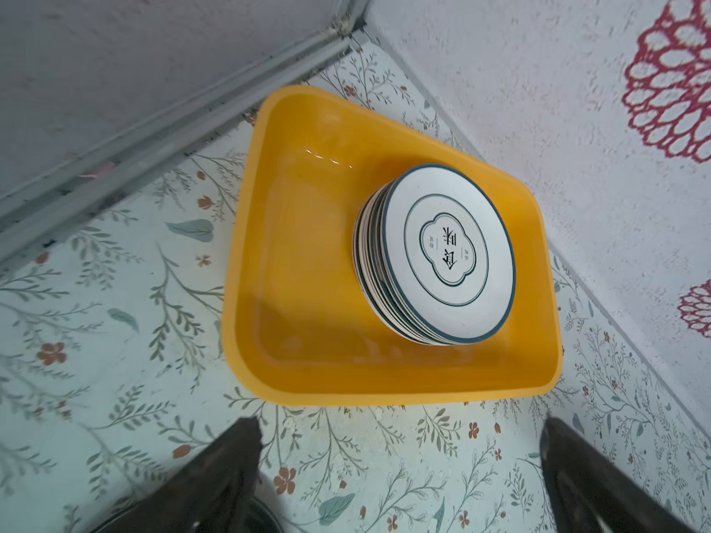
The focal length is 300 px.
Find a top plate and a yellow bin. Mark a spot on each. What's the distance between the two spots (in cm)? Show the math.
Top plate: at (446, 241), depth: about 32.3 cm
Yellow bin: at (310, 347), depth: about 27.3 cm
Offset across the image: about 16.2 cm
Depth offset = 32.3 - 27.3 = 5.0 cm
Total distance = sqrt(offset across the image^2 + depth offset^2) = sqrt(16.2^2 + 5.0^2) = 17.0 cm
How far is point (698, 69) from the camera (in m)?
0.328
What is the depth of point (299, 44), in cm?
41.0
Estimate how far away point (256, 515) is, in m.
0.212
